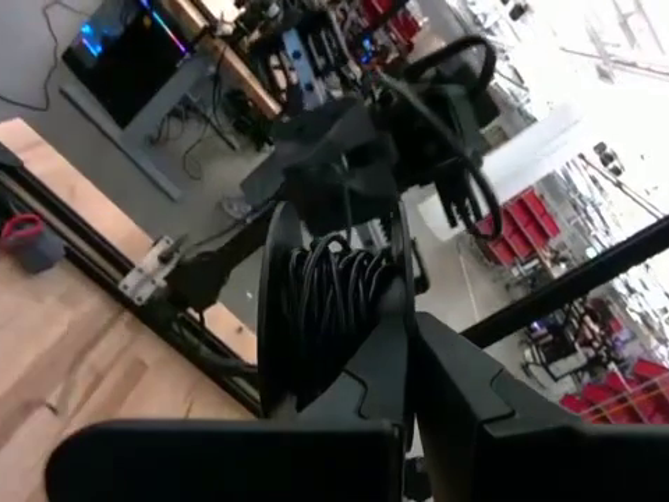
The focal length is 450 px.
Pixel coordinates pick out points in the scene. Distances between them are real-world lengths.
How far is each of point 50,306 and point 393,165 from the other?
2.019 feet

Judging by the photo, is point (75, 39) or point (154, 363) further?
point (75, 39)

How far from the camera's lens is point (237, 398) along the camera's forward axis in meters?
0.855

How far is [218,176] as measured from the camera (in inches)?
110.48

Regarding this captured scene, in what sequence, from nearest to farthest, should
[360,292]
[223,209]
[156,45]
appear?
1. [360,292]
2. [156,45]
3. [223,209]

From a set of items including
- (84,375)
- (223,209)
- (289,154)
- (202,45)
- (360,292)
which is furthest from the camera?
(223,209)

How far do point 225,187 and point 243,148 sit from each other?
0.529 m

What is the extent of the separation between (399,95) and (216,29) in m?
1.958

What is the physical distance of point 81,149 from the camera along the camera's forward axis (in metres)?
2.049

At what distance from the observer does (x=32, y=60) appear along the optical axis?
211.9 cm

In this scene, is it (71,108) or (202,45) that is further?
(71,108)

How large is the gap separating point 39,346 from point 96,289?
141 mm

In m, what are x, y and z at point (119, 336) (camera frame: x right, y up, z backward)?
(-0.344, -0.138, -0.739)

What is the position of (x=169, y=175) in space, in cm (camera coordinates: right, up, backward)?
(-87.4, 40.3, -244.9)

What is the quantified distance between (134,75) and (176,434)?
253.2 centimetres

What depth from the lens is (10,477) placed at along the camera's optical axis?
52.5 centimetres

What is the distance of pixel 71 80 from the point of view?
2257 mm

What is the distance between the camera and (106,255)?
0.796 metres

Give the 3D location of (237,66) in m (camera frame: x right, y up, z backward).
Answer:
(-0.407, 0.782, -1.936)

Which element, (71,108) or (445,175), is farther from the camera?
(71,108)

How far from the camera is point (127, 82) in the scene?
2244 millimetres

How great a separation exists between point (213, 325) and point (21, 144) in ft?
1.509

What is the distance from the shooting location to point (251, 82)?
1.948m
